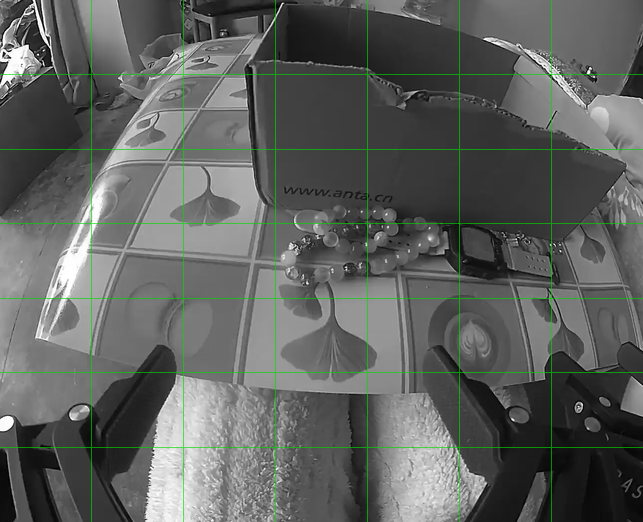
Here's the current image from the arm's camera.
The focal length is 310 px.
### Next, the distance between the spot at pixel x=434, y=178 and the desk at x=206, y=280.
about 16.7 cm

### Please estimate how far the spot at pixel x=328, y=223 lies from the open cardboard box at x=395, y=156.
about 6.4 cm

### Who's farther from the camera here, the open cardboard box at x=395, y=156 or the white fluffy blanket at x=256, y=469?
the open cardboard box

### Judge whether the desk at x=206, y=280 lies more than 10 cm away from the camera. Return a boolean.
true

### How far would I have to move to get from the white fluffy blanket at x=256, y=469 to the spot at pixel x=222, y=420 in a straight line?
about 3.6 cm

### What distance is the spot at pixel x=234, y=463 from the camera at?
about 14.5 cm

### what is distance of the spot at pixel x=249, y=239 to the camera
about 21.0 cm

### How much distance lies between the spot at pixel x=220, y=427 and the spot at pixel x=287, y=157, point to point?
about 17.1 cm

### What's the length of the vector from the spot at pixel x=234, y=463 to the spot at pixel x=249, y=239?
about 14.9 cm

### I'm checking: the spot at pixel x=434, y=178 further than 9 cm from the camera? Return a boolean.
true

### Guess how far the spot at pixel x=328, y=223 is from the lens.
about 20.7 cm

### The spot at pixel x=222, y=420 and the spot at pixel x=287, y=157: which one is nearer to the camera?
the spot at pixel x=222, y=420

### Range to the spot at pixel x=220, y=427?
about 15.5 cm

